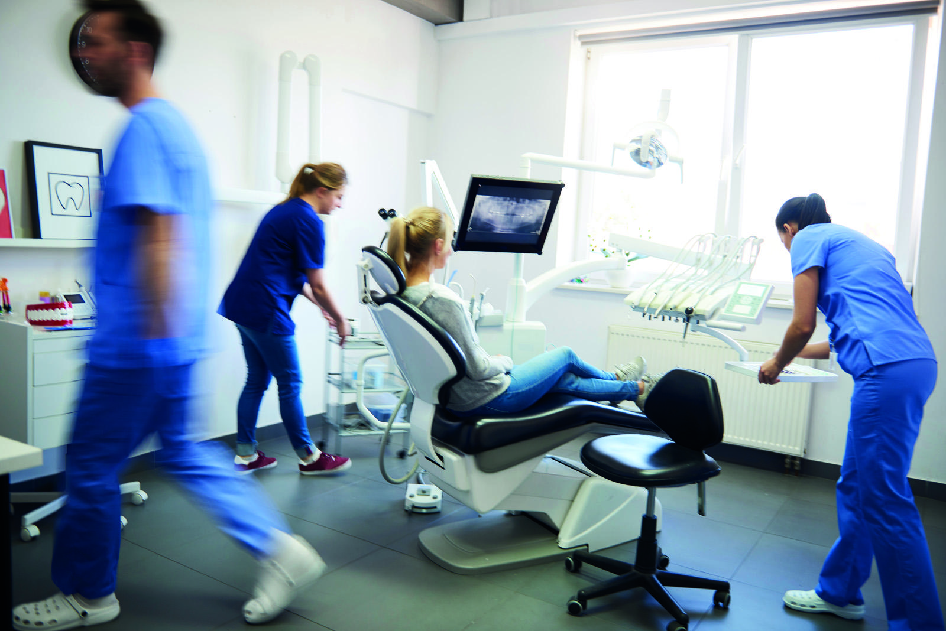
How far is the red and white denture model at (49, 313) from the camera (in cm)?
249.6
